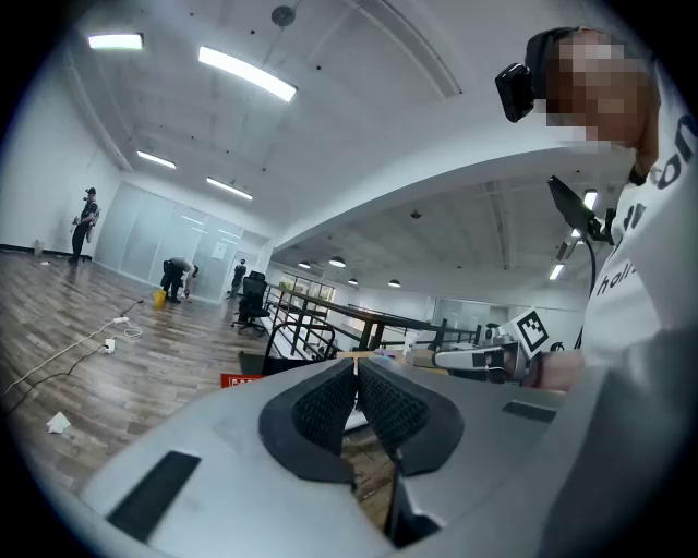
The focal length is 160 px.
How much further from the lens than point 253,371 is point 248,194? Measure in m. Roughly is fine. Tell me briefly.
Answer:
Point 248,194 is farther by 2.1 m.
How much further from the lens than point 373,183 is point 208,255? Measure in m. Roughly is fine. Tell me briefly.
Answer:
Point 208,255 is farther by 2.0 m.
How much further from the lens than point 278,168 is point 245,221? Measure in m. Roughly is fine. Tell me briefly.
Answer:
Point 245,221 is farther by 1.0 m.
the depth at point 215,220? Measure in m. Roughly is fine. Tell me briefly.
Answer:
Roughly 3.9 m from the viewpoint.
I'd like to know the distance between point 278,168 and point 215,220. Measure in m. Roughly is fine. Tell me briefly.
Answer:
Close to 2.4 m.
